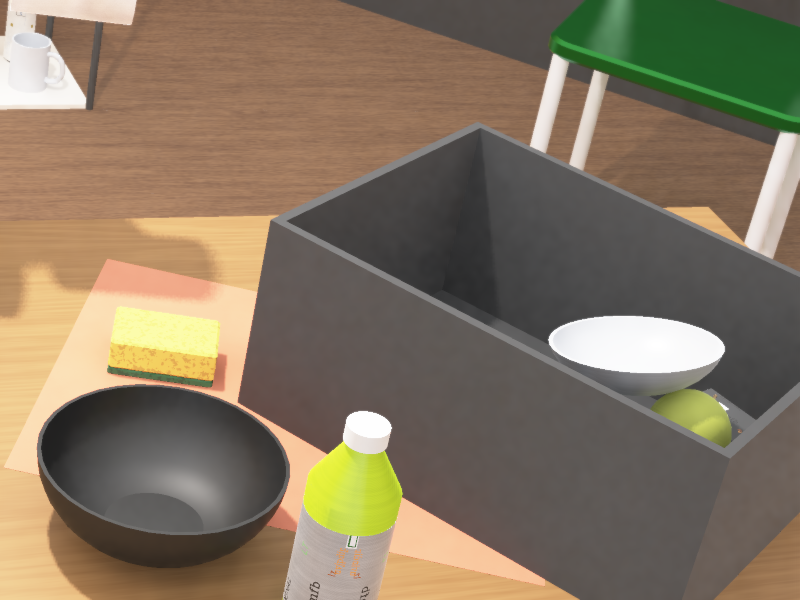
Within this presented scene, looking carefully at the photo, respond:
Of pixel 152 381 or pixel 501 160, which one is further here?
pixel 501 160

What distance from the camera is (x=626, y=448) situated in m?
1.354

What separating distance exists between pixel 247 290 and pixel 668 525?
20.09 inches

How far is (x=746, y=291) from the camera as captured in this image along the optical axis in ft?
5.234

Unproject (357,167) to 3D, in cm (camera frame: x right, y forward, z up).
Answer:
(-7.9, 357.4, 24.6)

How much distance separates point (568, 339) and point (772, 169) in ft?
5.296

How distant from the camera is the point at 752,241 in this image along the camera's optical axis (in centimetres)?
308.1

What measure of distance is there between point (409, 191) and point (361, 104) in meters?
2.209

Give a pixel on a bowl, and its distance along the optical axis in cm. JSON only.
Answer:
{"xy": [637, 353], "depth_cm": 150.2}

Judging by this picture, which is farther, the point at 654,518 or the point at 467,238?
the point at 467,238

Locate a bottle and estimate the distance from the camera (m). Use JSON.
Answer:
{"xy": [347, 517], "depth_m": 1.263}

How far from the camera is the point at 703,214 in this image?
6.655 feet

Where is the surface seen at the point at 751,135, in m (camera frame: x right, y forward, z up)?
(0.738, 4.048, 0.345)

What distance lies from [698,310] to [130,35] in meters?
2.457

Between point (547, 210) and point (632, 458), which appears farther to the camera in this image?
point (547, 210)

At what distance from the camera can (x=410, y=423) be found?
1.460 meters

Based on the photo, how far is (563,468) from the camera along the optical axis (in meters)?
1.391

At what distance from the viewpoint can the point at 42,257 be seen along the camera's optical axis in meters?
1.693

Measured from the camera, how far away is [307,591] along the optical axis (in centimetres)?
130.2
